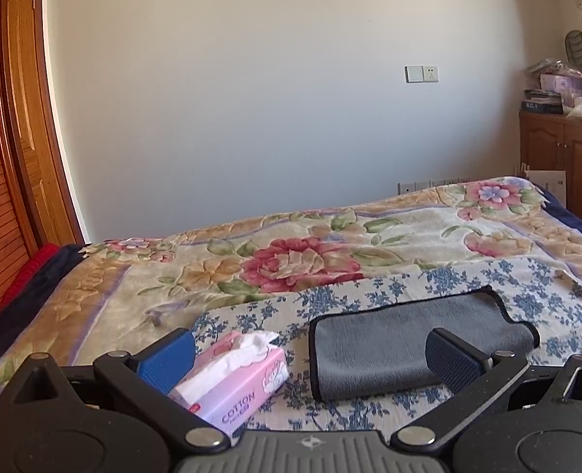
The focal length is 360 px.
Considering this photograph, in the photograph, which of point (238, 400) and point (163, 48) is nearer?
point (238, 400)

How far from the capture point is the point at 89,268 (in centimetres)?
77.6

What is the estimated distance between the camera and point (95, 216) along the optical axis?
1738 millimetres

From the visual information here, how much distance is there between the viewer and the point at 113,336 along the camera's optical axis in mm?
566

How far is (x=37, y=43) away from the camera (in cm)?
128.3

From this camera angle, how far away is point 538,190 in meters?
0.891

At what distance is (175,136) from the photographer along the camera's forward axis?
5.262 feet

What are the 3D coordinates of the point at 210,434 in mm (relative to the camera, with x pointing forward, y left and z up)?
(60, 16, -37)

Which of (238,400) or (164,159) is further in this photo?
(164,159)

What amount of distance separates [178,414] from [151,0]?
6.072ft

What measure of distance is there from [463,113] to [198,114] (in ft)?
4.198

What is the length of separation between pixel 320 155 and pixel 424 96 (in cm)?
58.2

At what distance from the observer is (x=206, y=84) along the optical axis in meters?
1.520

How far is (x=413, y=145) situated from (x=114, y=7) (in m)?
1.641

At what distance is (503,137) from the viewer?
5.196 ft

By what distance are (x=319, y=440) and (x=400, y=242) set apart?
76.9 cm

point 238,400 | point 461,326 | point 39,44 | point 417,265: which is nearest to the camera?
point 238,400

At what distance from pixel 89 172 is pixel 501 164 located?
2.155m

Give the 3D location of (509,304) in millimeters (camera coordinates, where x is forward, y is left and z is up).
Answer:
(467, -332, -102)

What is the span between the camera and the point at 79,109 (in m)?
1.524

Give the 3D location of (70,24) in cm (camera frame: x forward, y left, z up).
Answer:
(134.8, 115.2, 109.4)

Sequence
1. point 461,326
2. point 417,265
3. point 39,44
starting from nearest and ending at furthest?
point 461,326 → point 417,265 → point 39,44
